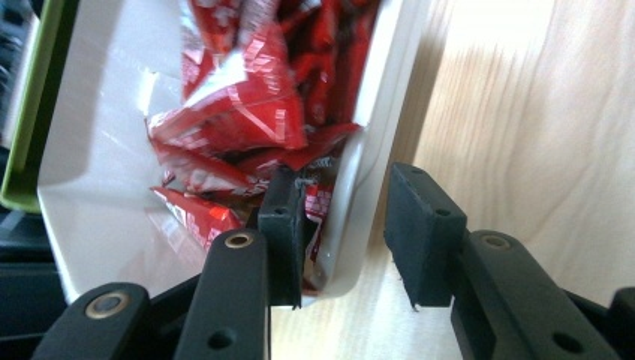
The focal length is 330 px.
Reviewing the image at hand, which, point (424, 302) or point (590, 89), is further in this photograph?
point (590, 89)

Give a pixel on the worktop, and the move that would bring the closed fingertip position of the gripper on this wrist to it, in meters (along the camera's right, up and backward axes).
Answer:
(524, 113), offset (0.066, 0.032, -0.005)

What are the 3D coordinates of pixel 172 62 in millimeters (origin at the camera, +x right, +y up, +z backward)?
(-88, 71, -196)

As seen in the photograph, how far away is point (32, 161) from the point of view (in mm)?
156

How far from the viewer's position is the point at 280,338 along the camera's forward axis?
196 mm

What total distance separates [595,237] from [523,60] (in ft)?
0.218

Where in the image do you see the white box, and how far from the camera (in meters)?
[98, 173], 0.178 meters

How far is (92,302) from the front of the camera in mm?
58

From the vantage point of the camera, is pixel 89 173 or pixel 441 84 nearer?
pixel 441 84

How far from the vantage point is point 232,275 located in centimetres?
6.2

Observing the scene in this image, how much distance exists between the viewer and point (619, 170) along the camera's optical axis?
9.9 cm

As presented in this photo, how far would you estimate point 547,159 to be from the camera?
0.112 metres

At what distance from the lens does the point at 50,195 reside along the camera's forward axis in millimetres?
157

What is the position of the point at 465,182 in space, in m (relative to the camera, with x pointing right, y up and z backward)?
(0.059, -0.001, -0.131)

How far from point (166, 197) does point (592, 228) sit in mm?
183

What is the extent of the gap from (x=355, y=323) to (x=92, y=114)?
0.176 meters

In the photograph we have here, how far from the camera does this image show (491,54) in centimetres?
12.9

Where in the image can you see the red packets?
(240, 113)

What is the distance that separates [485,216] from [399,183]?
5.2 centimetres

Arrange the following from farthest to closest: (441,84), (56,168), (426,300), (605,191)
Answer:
(56,168) > (441,84) > (605,191) > (426,300)
